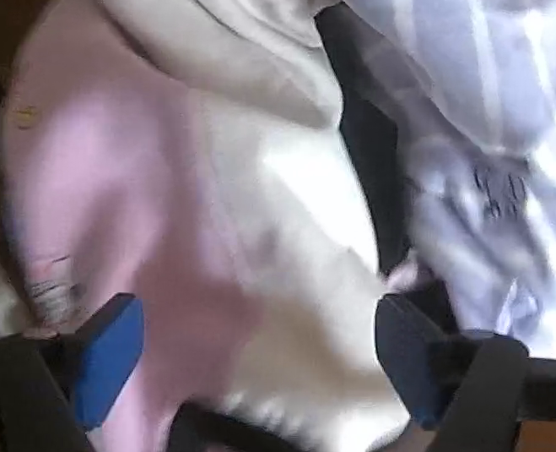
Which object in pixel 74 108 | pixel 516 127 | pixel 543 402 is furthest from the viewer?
pixel 74 108

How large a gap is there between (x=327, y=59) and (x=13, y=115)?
13.9 cm

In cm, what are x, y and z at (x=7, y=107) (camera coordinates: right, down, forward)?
(-12.3, -5.3, 27.0)

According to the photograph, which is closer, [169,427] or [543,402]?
[543,402]

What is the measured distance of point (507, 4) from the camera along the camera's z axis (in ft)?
0.591

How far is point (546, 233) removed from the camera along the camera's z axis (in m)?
0.211

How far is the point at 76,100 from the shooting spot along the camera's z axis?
9.48 inches

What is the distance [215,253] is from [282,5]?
100mm

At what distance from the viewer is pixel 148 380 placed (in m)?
0.240

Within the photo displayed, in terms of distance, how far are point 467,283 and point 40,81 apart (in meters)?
0.195

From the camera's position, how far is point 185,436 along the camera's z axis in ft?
0.745

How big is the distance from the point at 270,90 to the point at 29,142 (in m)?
0.105

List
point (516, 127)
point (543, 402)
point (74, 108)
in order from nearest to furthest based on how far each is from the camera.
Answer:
1. point (543, 402)
2. point (516, 127)
3. point (74, 108)

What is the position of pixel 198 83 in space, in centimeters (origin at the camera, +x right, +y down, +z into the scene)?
(-2.8, -5.0, 22.1)

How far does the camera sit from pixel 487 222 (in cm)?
22.7

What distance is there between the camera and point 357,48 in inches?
9.86

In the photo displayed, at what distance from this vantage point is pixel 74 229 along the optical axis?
0.247 m

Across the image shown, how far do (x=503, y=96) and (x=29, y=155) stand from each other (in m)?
0.184

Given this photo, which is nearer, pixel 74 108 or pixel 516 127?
pixel 516 127

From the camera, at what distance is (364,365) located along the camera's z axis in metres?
0.201

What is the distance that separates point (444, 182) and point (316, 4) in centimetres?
8.7

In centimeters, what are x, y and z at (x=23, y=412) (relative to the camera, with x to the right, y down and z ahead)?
(-3.2, 2.4, 7.5)
